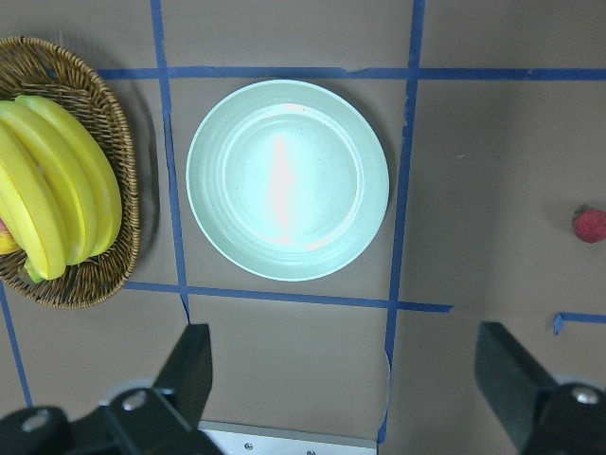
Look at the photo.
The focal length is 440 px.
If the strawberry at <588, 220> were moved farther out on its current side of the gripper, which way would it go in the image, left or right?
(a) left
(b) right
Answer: (b) right
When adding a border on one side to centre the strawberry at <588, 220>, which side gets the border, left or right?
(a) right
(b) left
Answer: (a) right
